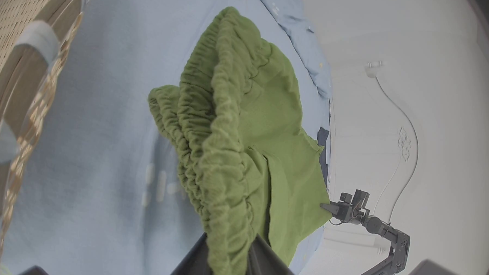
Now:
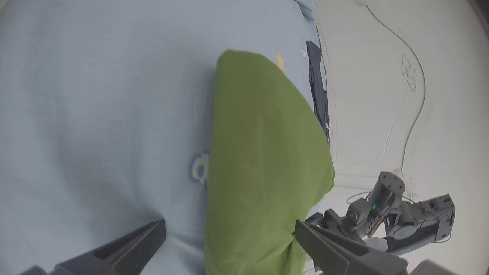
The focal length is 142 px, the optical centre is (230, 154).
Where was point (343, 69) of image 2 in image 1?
[346, 139]
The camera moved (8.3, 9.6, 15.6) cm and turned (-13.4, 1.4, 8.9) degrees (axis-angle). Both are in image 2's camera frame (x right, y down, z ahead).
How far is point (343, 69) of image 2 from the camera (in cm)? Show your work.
Match in image 1: (346, 139)
Lens distortion: too large to triangulate
Depth ≈ 64.2 cm
